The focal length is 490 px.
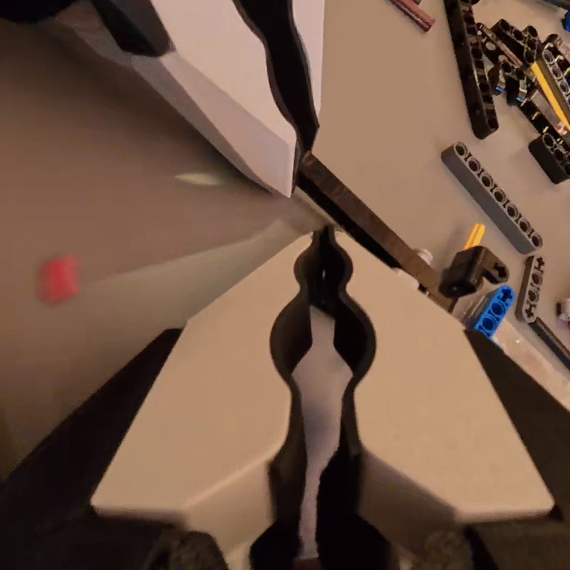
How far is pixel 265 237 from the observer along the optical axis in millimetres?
156

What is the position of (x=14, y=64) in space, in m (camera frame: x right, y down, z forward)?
(-0.073, -0.060, 0.140)

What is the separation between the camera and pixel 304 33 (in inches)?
4.96

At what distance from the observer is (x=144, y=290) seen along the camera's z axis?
13.9 centimetres

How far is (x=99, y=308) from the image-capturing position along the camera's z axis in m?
0.134

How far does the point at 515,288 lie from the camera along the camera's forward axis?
0.625 feet

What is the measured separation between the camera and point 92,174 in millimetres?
141

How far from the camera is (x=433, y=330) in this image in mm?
93

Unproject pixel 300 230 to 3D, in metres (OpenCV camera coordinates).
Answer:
(0.006, -0.018, 0.161)

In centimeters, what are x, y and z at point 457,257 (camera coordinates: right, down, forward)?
(6.2, -1.0, 17.0)

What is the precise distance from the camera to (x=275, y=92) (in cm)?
12.1

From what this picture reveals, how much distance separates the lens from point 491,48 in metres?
0.211

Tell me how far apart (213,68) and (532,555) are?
0.103 metres
